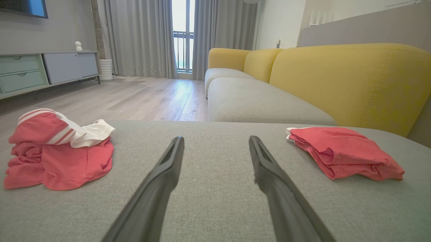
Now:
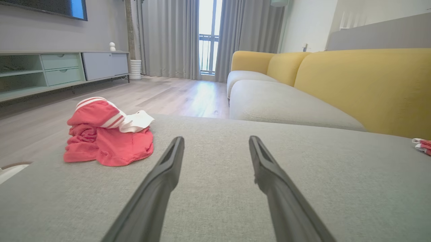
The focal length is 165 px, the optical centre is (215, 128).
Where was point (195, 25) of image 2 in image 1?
[168, 22]
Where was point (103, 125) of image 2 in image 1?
[49, 141]
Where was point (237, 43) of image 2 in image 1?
[213, 40]
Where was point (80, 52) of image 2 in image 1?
[41, 53]
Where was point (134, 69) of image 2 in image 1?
[105, 70]
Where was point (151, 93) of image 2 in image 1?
[125, 94]
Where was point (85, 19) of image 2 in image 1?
[45, 17]
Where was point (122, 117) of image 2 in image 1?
[72, 130]
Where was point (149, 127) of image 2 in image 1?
[110, 138]
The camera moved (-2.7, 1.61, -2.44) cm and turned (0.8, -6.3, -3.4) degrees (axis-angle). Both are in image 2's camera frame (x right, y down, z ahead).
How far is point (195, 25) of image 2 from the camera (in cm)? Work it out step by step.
In image 1: (168, 22)
Lens distortion: small
With the camera's turn undone = (168, 22) rotated by (-0.8, 6.3, 3.4) degrees = (193, 26)
Disparity in x = 193 − 195 = -2 px, too small to triangulate
Depth ≈ 339.2 cm
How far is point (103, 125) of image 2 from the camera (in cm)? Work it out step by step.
In image 1: (49, 141)
Lens distortion: too large to triangulate
Depth ≈ 29.7 cm
